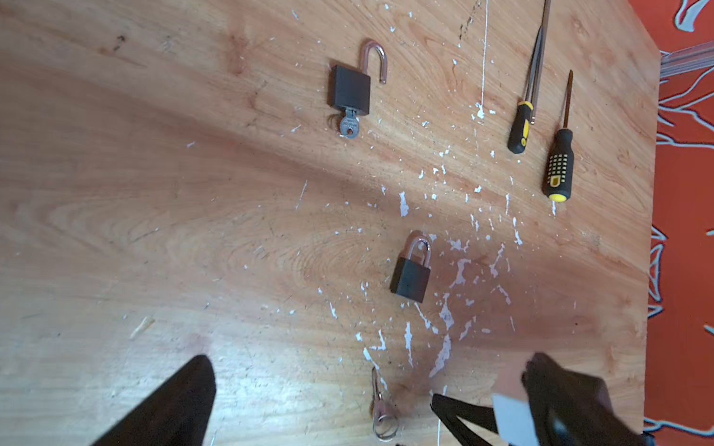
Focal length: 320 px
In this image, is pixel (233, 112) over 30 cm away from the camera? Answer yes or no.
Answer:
No
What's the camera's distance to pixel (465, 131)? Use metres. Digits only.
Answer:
0.317
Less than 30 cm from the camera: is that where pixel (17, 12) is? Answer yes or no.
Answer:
Yes
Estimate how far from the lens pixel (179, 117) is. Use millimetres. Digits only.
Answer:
186
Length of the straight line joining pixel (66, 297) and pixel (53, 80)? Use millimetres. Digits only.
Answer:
100
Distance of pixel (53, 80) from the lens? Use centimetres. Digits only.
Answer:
15.7
